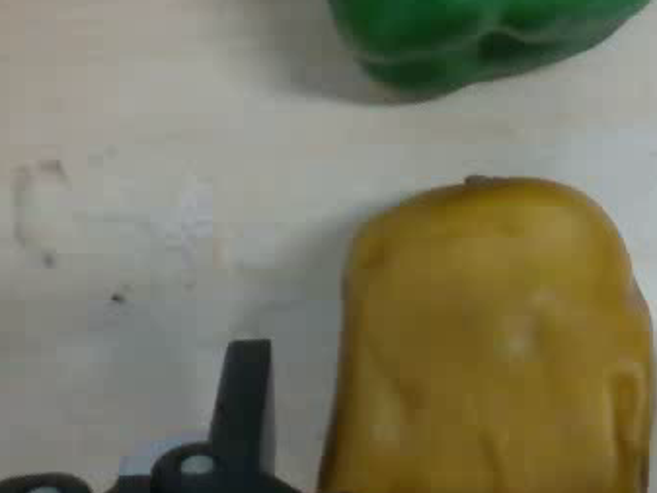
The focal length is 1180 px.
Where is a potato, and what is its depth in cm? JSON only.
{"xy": [496, 353], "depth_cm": 17.3}
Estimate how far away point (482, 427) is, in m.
0.170
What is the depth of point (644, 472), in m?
0.173
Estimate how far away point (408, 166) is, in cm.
21.8
